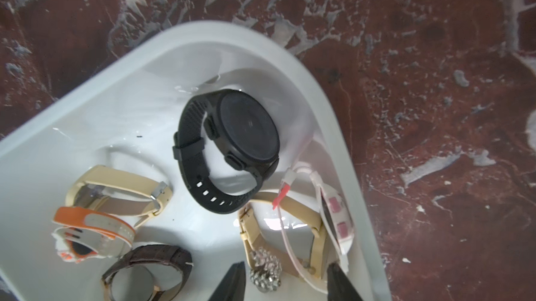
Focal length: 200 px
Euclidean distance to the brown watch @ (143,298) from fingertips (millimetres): 176
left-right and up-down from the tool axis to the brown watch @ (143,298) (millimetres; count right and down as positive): -131, 105
